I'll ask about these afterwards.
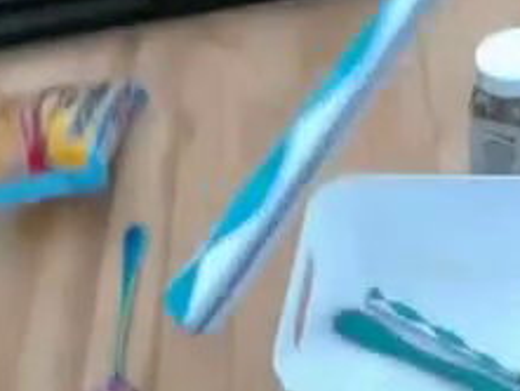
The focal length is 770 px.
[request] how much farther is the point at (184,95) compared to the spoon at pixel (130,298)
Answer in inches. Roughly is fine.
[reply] 5
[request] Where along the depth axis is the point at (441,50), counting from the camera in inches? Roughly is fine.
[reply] 24
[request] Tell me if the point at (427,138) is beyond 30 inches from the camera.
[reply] No
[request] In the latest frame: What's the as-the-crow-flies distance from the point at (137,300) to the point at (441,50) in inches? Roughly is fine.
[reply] 12
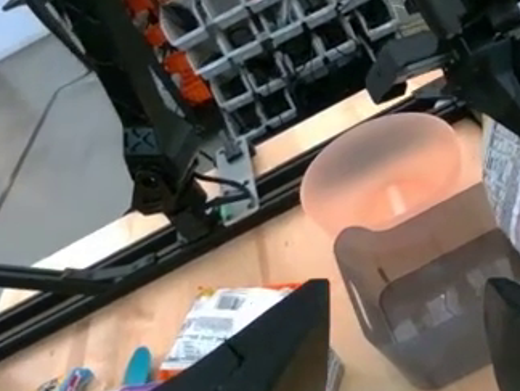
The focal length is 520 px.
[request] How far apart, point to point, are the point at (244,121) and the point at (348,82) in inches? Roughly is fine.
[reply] 19
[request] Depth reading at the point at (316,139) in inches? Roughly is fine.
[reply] 29
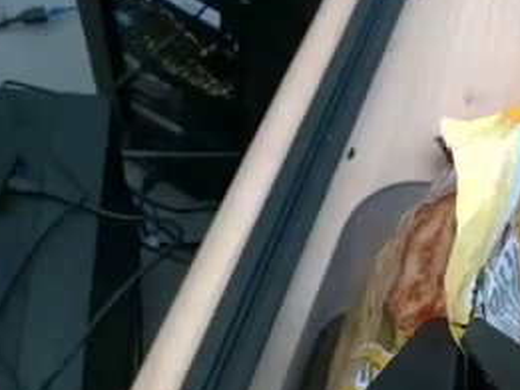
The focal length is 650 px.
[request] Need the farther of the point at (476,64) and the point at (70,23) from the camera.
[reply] point at (70,23)
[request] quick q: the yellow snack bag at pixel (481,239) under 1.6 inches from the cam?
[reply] No
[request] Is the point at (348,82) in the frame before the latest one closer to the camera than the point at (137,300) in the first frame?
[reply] No
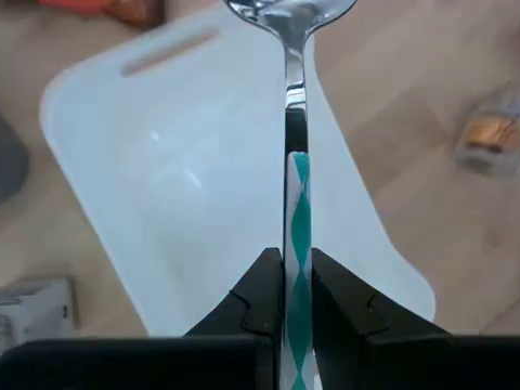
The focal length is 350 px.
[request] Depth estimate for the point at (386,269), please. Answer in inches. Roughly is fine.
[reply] 10
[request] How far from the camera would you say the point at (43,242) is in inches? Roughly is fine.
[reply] 9
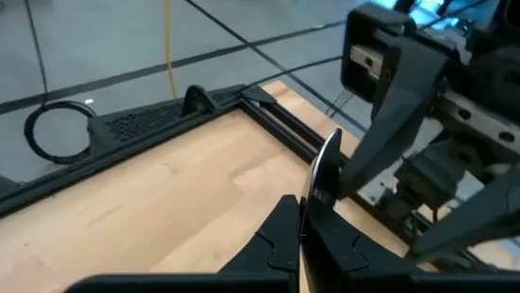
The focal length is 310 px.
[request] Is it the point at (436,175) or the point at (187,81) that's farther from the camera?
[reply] point at (187,81)
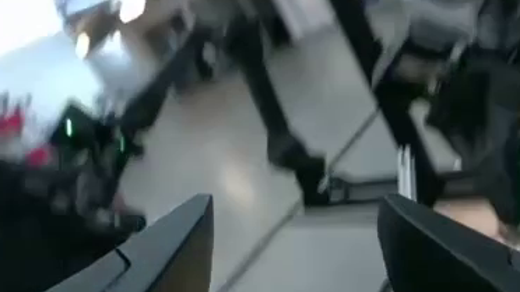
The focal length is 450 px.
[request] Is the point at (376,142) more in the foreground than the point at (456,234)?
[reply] No
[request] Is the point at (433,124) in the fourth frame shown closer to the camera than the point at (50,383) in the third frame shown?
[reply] Yes
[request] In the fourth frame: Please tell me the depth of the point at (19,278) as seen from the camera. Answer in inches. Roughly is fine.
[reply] 9
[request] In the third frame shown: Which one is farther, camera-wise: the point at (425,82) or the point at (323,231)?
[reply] point at (425,82)
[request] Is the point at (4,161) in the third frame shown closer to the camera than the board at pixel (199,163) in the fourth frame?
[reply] No
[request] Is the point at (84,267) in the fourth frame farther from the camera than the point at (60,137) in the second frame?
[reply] No
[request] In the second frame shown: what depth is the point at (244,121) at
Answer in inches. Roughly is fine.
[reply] 92
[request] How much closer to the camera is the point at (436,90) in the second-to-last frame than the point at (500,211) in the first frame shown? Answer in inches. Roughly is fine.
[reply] 10
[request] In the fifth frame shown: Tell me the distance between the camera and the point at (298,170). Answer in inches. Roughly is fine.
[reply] 23
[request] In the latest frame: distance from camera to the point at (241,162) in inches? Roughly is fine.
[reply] 158
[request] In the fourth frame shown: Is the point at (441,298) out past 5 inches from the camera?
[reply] Yes
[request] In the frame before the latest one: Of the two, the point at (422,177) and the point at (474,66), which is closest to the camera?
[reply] point at (474,66)
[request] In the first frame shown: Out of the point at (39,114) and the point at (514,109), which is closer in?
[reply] point at (514,109)
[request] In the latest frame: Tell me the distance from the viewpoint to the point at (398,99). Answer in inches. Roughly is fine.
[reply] 27
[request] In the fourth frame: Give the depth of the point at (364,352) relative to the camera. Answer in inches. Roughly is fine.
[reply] 2
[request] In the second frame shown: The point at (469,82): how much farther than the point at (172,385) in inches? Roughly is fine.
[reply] 11
